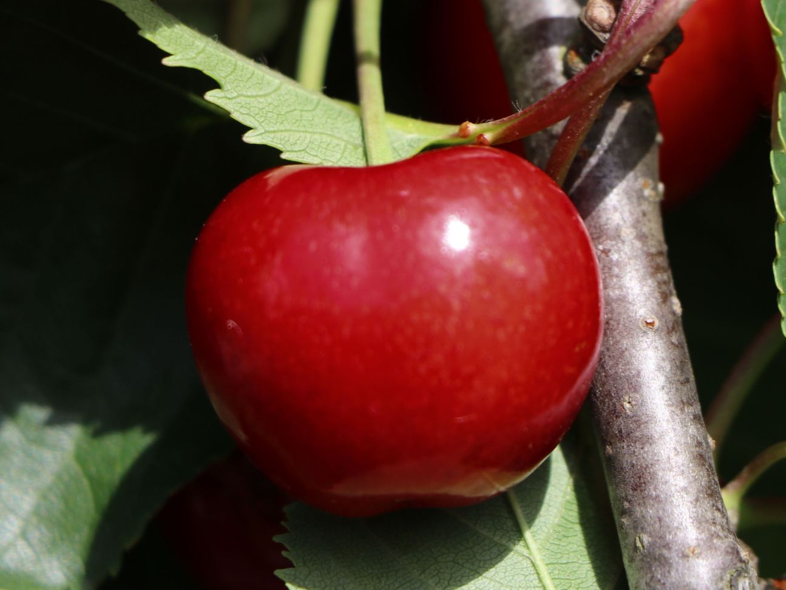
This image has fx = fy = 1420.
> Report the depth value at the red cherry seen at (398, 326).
7.9 centimeters.
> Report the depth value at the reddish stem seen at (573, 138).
8.7 centimeters.
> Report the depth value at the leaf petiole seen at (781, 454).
9.3 centimeters.
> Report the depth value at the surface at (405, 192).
8.1 centimeters.
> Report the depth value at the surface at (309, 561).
9.0 centimeters.
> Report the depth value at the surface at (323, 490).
8.4 centimeters.
